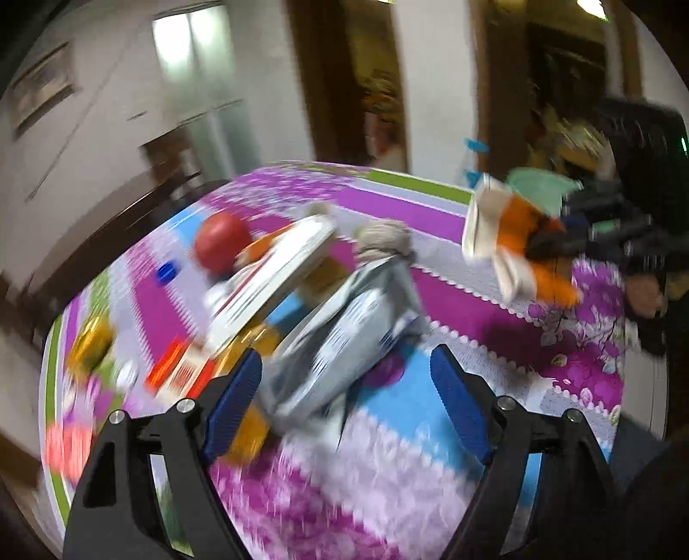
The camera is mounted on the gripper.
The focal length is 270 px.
- Where in the image do you see a crumpled silver-grey bag, and how far from the camera (in centimetres)?
= [345, 328], 15 centimetres
- How far back from the lens is the white flat box @ [276, 276], in centimetres? Roughly is fine. Just the number.
= 16
- Give the pixel coordinates of the blue cap.
= [166, 272]
- From the camera, how far is the spot at [332, 141], in centimetres? Roughly is fine. Just the number.
= 202
